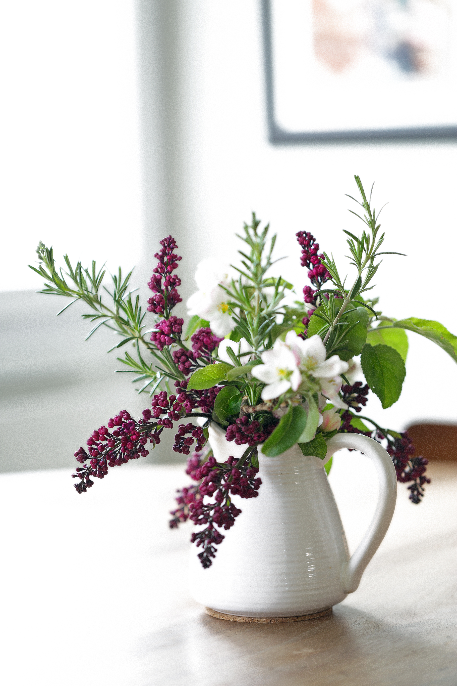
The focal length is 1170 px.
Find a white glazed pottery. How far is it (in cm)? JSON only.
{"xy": [290, 537], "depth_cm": 93.7}
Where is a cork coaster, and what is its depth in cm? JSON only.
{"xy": [265, 618], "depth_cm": 95.8}
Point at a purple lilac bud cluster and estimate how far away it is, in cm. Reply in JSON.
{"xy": [135, 437], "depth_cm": 90.2}
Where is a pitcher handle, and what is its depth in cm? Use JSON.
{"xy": [381, 506], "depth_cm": 94.0}
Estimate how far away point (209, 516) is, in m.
0.85
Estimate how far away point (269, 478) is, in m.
0.94
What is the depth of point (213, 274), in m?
0.92
